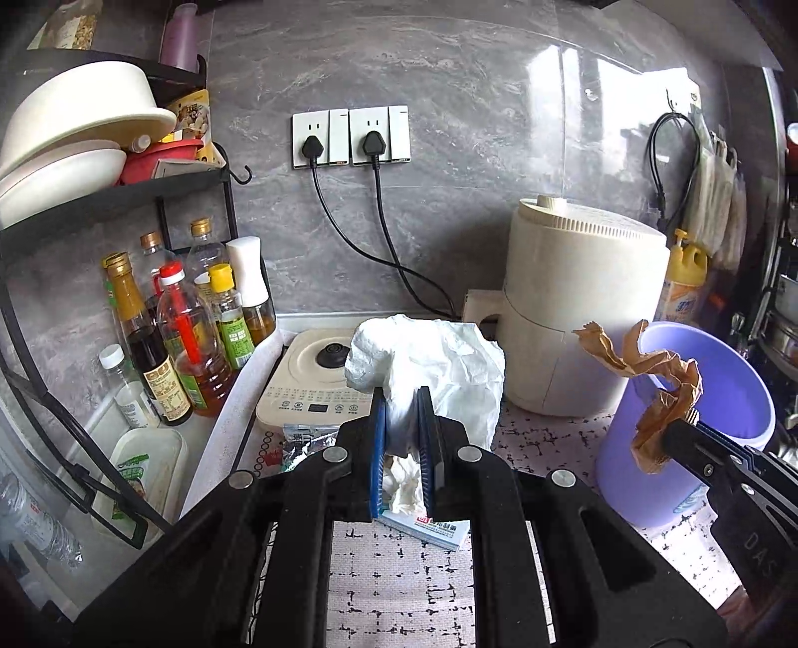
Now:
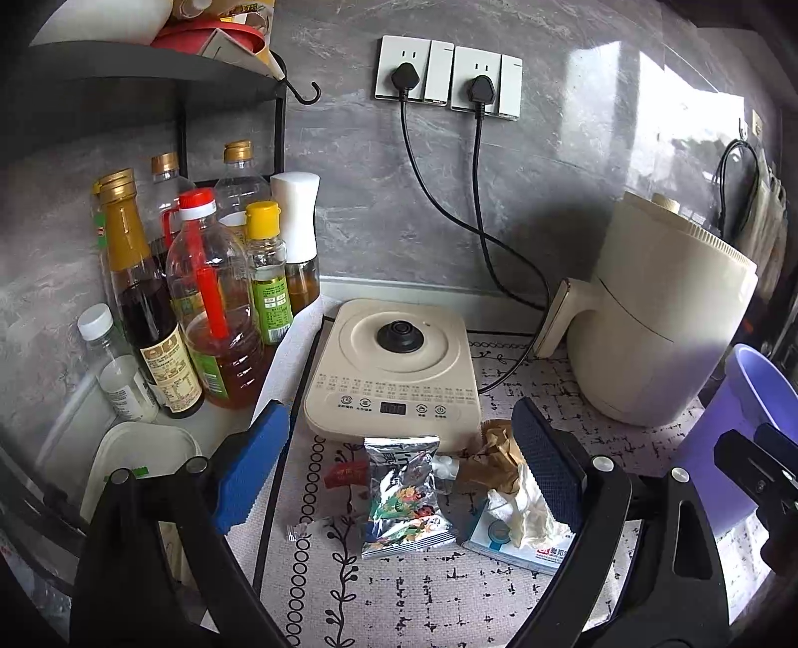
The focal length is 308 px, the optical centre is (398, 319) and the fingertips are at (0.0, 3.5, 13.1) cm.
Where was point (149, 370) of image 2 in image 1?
[150, 388]
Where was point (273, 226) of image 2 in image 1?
[228, 282]
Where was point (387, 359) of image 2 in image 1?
[321, 373]
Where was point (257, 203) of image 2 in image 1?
[215, 266]
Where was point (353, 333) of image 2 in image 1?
[300, 356]
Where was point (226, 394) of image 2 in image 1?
[205, 405]
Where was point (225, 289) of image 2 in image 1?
[198, 329]
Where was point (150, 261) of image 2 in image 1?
[146, 313]
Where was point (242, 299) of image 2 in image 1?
[210, 336]
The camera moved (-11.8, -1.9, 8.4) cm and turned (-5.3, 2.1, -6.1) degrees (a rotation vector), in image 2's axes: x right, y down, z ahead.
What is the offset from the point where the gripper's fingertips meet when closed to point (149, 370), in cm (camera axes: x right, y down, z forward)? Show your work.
Same point in image 1: (150, 388)
Lens distortion: too large to triangulate
Depth ≈ 21.5 cm
Right of the camera ≈ -23.4 cm
Down from the camera ≈ 4.8 cm
Offset = (right, down, depth) − fingertips = (-23.4, 4.8, 21.5) − (0.0, 3.5, 13.1) = (-23.4, 1.3, 8.4) cm
If I closed now, would that point be between the fingertips? no
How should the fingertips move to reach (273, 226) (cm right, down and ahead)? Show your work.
Same point in image 1: (228, 282)
Lens distortion: too large to triangulate
Depth ≈ 27.8 cm
Right of the camera ≈ -12.5 cm
Down from the camera ≈ -9.3 cm
Offset = (right, down, depth) − fingertips = (-12.5, -9.3, 27.8) − (0.0, 3.5, 13.1) = (-12.5, -12.8, 14.7) cm
If I closed now, would that point be between the fingertips? no
